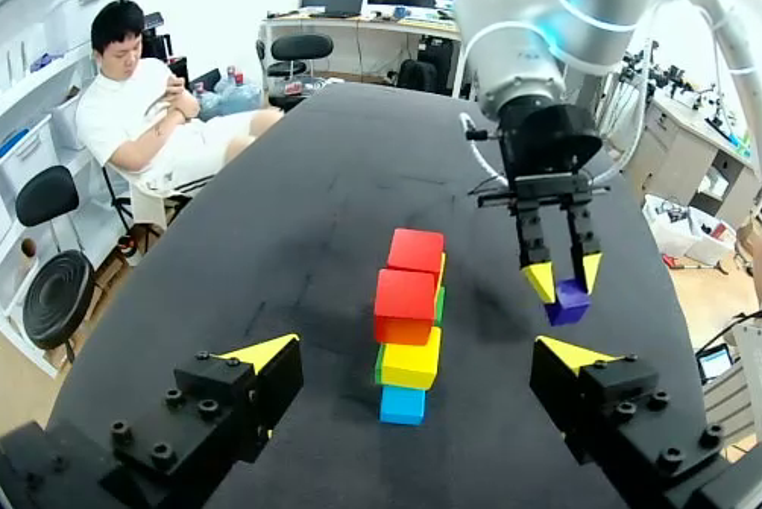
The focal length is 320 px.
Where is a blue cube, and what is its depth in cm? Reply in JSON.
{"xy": [403, 406], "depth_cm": 19.6}
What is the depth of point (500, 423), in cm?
21.6
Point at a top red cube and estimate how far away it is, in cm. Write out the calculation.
Position in the image: (416, 248)
Endpoints: (390, 246), (440, 258)
Size in the image = sqrt((440 - 390)**2 + (258 - 246)**2) = 51 px
Physical size ~ 3.0 cm
Depth = focal length * physical size / size in the image = 320 * 3.0 / 51 = 18.8 cm
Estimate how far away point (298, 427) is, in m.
0.196
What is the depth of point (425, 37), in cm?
219.0
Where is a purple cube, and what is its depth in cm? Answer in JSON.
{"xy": [571, 304], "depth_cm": 24.4}
